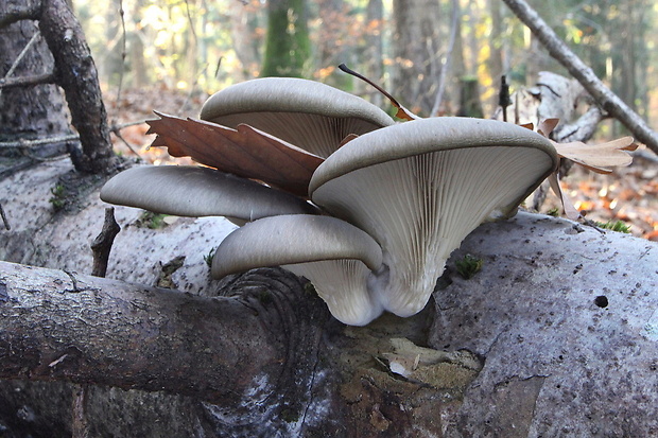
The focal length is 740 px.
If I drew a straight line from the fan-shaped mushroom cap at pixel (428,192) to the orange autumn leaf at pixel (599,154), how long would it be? Approx. 9.0 centimetres.
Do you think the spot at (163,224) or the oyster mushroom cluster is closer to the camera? The oyster mushroom cluster.
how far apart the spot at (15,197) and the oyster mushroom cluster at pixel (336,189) Approx. 24.2 centimetres.
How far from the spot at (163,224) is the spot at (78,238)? Approx. 5.0 centimetres.
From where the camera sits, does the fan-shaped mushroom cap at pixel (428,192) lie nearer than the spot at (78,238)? Yes.
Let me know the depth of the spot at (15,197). Approx. 44.2 centimetres.
